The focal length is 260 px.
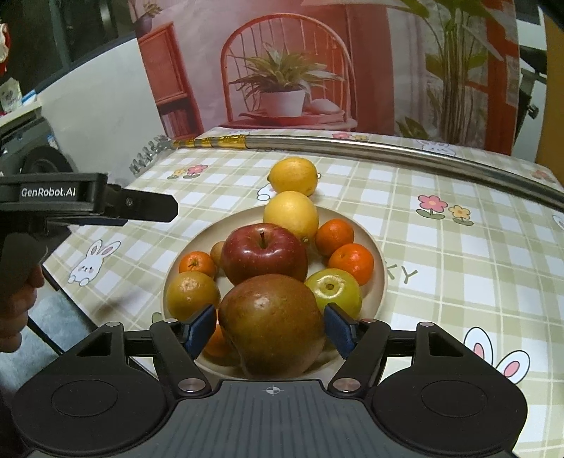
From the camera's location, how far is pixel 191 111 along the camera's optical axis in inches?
33.53

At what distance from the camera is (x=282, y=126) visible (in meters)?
0.792

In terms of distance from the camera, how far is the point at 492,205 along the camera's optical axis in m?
0.273

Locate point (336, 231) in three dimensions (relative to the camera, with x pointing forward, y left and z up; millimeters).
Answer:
(234, -59, 14)

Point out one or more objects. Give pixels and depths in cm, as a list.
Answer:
- plate [373,246]: 22.7 cm
- big brown-red fruit [272,325]: 11.9 cm
- lemon [291,214]: 24.3 cm

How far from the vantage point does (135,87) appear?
3.572 ft

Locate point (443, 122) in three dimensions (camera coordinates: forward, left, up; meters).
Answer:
(0.567, -0.486, 0.350)

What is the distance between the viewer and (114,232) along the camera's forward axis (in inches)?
15.01

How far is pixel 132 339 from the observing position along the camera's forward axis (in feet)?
0.278

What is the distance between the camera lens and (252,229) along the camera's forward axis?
7.87 inches

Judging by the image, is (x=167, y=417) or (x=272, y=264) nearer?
(x=167, y=417)

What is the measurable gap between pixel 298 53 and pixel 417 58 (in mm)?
335

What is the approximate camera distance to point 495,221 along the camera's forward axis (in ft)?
0.823

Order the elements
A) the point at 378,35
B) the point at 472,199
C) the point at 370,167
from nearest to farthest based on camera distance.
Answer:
the point at 472,199
the point at 370,167
the point at 378,35

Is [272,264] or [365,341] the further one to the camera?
[272,264]

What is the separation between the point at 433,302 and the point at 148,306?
28.2 cm

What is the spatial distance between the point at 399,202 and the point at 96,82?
156.2 cm

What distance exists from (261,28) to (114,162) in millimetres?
1159
